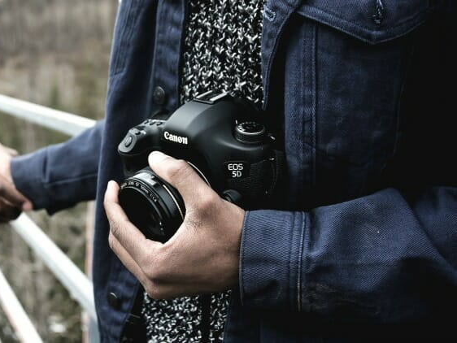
The physical width of the camera lens comes out to 2.7 in.
The span of the canon dslr camera @ (211, 156) from edge to edge is 6.1 in.
